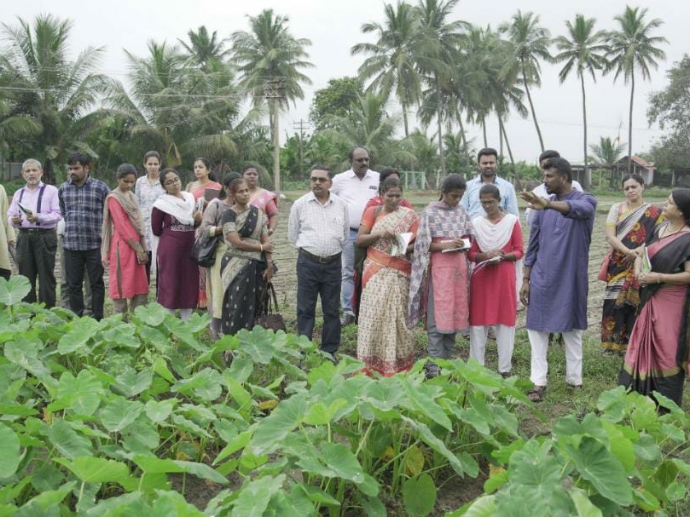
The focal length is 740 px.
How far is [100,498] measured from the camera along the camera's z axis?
303 centimetres

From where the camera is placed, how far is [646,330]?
4.45 meters

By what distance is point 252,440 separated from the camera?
278cm

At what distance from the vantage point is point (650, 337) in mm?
4420

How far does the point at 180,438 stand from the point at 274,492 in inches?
49.0

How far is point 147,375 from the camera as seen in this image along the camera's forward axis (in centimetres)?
367

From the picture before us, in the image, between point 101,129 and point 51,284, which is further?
point 101,129

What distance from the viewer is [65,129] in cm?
2680

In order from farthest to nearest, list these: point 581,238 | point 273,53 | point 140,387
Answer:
1. point 273,53
2. point 581,238
3. point 140,387

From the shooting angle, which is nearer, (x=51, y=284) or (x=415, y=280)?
(x=415, y=280)

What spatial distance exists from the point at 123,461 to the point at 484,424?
1529mm

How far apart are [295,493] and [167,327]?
2257 mm

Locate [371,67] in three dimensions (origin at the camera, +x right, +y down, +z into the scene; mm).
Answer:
(1372, -9854, 38164)

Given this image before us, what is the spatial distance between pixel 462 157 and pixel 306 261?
37.8 m

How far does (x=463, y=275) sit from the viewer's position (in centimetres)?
533

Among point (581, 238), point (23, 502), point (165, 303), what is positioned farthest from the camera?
point (165, 303)

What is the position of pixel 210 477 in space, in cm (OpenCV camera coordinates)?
(-46, 76, 258)

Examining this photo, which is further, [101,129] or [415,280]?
[101,129]

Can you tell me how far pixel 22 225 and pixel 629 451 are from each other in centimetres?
593

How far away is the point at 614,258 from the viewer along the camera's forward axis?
19.8 ft

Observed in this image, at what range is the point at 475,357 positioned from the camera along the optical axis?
216 inches

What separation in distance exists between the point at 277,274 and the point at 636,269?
6.55 metres

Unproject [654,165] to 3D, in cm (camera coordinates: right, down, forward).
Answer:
(1971, -592, 4634)
